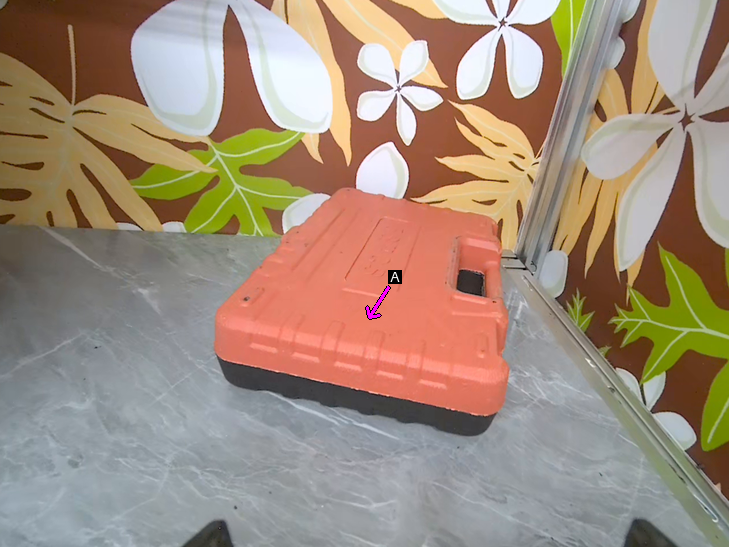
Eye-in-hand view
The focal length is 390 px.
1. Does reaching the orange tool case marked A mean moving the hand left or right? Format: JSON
{"answer": "left"}
